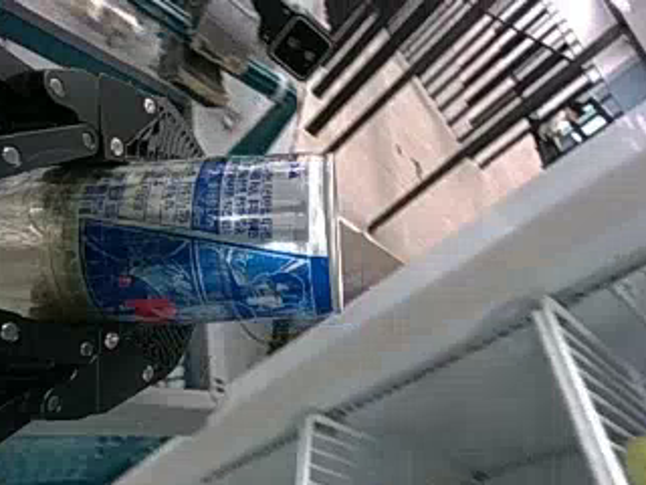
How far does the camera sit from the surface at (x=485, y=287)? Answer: It's roughly 34.5 centimeters from the lens.
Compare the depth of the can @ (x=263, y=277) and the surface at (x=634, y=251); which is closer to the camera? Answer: I'd say the can @ (x=263, y=277).
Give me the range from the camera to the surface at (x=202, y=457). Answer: 59.9 centimeters from the camera.
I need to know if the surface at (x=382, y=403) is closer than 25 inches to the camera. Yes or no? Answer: Yes
